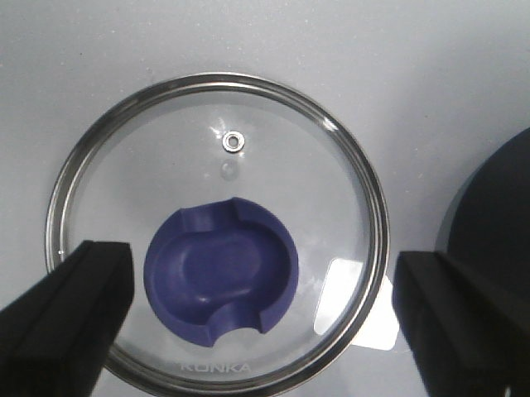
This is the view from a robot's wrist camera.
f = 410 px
* **the knob aperture needed:** 6.1 cm
* **the knob distance from lens:** 16.7 cm
